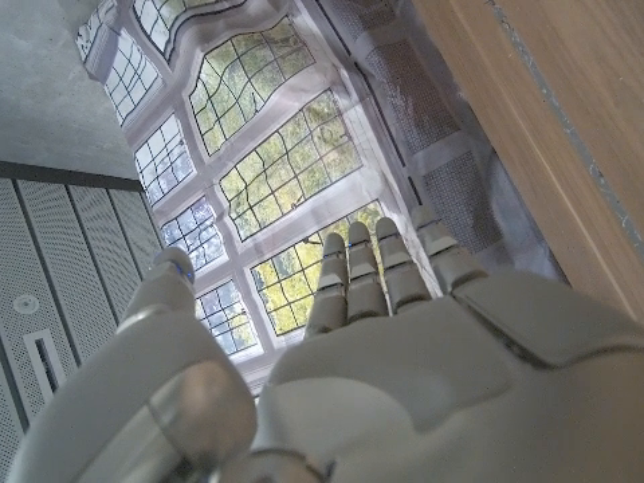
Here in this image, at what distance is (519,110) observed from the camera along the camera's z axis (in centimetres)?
39.4

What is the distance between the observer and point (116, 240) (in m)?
1.49

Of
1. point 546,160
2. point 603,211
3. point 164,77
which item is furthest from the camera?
point 164,77

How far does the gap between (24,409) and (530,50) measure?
1.54m

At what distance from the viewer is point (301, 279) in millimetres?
666

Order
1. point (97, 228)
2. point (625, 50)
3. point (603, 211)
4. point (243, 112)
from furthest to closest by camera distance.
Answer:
point (97, 228), point (243, 112), point (603, 211), point (625, 50)

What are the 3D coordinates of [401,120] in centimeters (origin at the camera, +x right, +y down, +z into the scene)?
(15.0, -21.1, 57.5)

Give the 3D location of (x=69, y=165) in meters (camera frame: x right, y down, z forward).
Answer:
(-1.226, -0.336, 1.423)

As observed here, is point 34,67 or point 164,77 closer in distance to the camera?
point 164,77

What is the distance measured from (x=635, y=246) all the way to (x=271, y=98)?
611mm

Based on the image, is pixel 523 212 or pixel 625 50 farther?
pixel 523 212

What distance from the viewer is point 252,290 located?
2.388 ft

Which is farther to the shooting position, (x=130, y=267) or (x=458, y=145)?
(x=130, y=267)

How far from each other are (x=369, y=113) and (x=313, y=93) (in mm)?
123

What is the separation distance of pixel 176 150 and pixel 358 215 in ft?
1.77

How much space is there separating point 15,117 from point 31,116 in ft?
0.15

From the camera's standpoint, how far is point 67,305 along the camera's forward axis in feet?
3.94

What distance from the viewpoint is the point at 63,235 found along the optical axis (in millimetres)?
1299

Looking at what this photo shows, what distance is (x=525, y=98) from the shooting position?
0.37 meters

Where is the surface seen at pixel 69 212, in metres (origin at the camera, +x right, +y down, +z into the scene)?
(-1.177, -0.122, 1.361)

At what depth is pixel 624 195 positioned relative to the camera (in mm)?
282

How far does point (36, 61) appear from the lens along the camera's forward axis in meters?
0.97

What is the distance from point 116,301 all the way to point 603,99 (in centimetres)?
167.7
